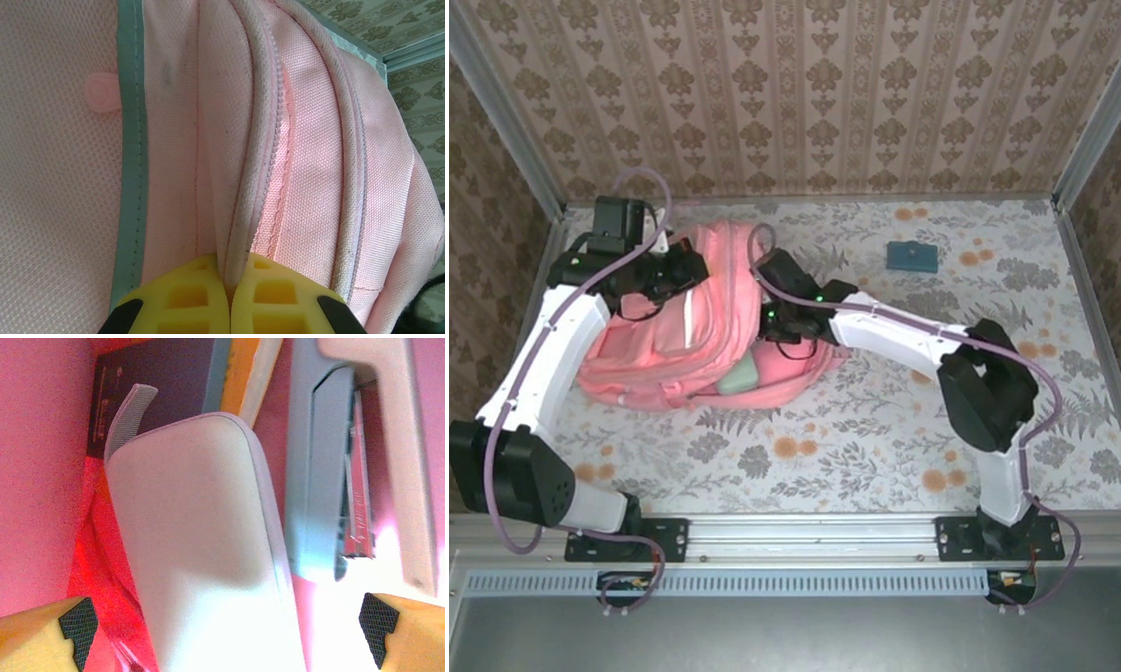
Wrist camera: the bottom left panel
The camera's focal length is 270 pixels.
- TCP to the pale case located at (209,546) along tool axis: 4.2 centimeters.
